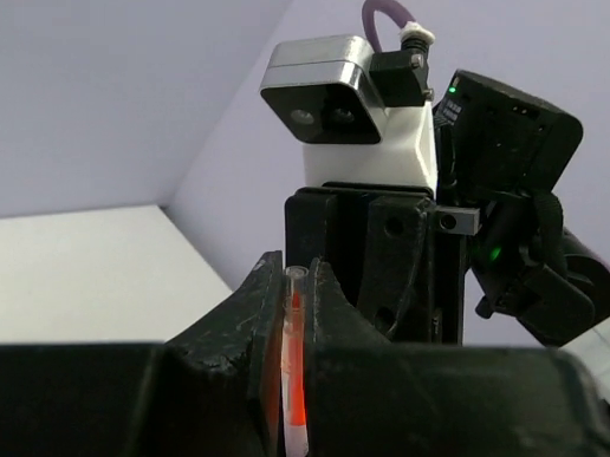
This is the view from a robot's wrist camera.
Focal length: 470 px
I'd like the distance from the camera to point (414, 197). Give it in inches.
It's roughly 7.0 inches from the lens.

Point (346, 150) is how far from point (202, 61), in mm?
approx 643 millimeters

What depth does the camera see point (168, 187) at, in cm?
The camera is 95.4 centimeters from point (168, 187).

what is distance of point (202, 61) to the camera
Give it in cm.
Estimated at 76.0 centimeters.

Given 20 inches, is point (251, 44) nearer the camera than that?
Nope

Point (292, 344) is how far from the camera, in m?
0.114 meters, roughly.

